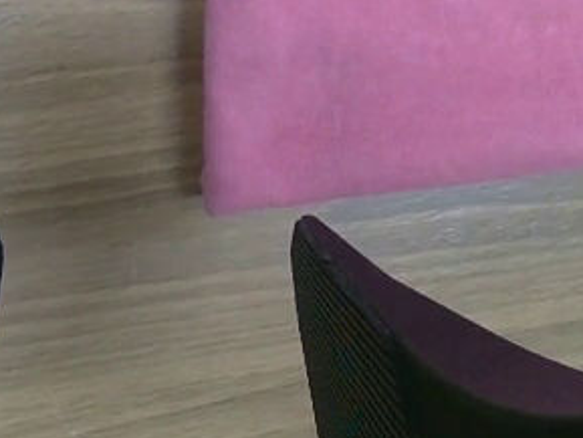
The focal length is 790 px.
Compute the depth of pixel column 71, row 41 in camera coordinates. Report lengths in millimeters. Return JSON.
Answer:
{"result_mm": 163}
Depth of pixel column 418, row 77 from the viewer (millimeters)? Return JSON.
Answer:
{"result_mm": 172}
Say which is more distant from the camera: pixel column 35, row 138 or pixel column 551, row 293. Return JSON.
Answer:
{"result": "pixel column 551, row 293"}
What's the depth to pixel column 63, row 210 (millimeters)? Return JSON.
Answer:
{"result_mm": 178}
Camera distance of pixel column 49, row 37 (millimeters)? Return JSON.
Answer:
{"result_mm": 161}
